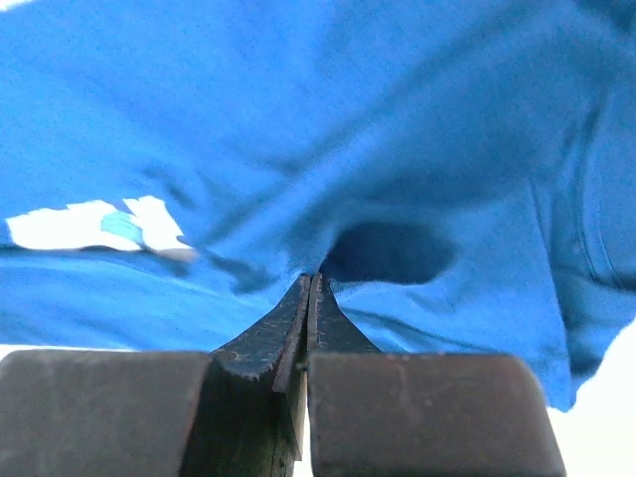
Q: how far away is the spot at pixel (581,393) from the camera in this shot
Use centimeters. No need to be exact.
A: 24 cm
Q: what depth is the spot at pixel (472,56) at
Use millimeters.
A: 154 mm
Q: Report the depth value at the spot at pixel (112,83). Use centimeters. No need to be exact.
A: 19 cm
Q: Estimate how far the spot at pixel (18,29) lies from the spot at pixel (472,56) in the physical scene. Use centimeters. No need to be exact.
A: 21 cm
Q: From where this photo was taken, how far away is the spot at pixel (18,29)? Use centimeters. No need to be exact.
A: 18 cm
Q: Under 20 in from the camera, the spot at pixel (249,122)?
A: yes
